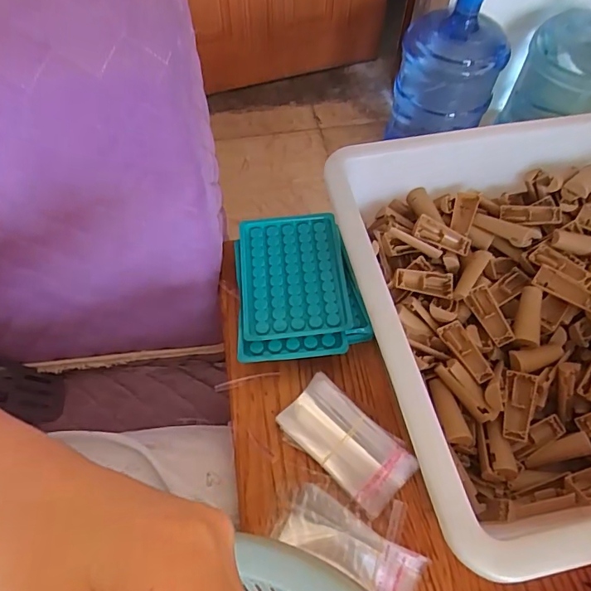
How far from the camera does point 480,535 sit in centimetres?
25.0

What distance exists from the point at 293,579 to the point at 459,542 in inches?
3.49

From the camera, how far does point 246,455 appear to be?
39.7 centimetres

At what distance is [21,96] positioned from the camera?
303 mm

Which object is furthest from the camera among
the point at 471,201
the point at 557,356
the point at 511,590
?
the point at 471,201

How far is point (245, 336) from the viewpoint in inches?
15.92

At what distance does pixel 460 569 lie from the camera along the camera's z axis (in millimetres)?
350

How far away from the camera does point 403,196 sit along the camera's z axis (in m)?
0.433

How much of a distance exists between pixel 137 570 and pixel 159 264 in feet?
1.029

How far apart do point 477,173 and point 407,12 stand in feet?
3.144

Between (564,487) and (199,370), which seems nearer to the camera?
(564,487)

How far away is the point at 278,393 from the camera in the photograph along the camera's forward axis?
418 mm

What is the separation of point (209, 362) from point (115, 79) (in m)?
0.326

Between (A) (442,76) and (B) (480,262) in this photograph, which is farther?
(A) (442,76)

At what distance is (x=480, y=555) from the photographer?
247 mm

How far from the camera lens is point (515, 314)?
15.01 inches

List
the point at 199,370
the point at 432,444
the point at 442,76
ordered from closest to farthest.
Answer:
1. the point at 432,444
2. the point at 199,370
3. the point at 442,76

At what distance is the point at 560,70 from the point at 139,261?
3.541ft

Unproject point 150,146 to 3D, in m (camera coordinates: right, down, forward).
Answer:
(-0.103, -0.106, 0.332)

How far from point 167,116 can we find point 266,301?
17.6 cm

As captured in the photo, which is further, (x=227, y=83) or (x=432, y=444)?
(x=227, y=83)

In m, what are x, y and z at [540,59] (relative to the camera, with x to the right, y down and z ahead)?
(0.551, -0.533, 1.046)

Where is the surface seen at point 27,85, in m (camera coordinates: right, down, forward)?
(-0.172, -0.135, 0.300)
